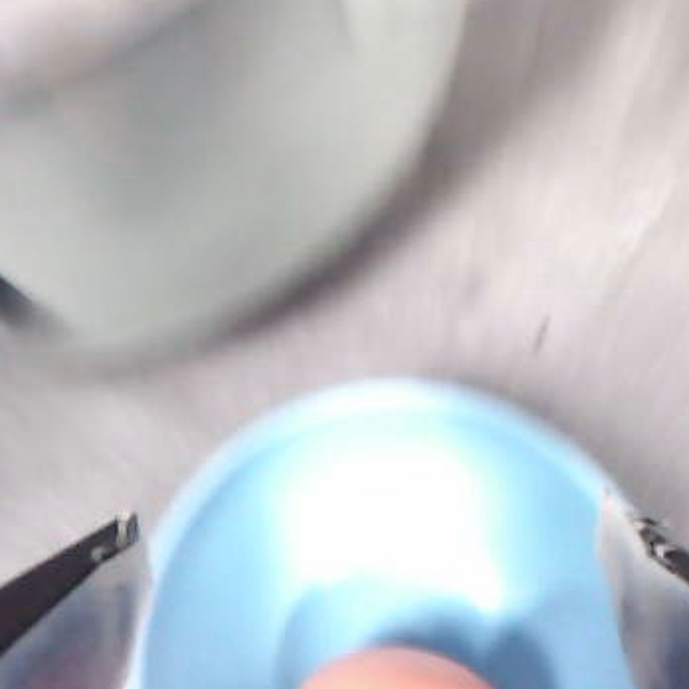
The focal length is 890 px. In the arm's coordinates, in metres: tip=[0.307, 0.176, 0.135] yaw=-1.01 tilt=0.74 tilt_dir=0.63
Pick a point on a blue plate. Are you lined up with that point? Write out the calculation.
Blue plate: at (385, 511)
Going straight down, the gripper lands at: (400, 614)
Gap right in the image ≈ -0.004 m
Gap up in the image ≈ 0.026 m
Image right, in the arm's axes = (cos(yaw), sin(yaw)) = (cos(-1.01), sin(-1.01)) = (0.532, -0.847)
Image up, in the arm's axes = (-sin(yaw), cos(yaw)) = (0.847, 0.532)
Move = gap right × image right + gap up × image up = -0.004 × (0.532, -0.847) + 0.026 × (0.847, 0.532) = (0.020, 0.017) m
New position = tip + move = (0.307, 0.176) + (0.020, 0.017) = (0.327, 0.193) m
Distance to move = √(0.020² + 0.017²) = 0.026 m
Lined up (within 0.02 m)? 0.026 ≥ 0.02, so no
